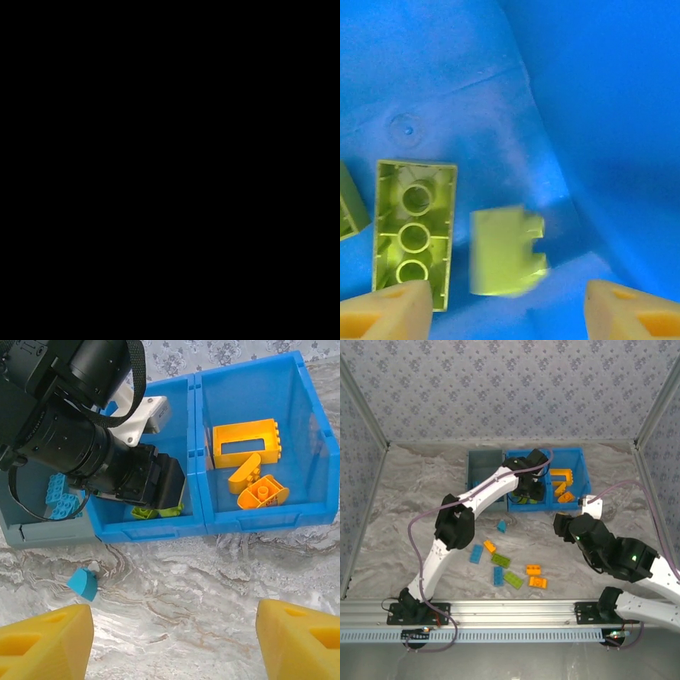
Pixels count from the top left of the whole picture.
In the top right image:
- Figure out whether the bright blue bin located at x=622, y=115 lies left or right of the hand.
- Right
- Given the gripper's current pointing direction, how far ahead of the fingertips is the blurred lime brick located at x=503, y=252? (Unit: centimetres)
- 2.9 cm
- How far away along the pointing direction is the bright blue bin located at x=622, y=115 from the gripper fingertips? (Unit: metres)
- 0.011 m
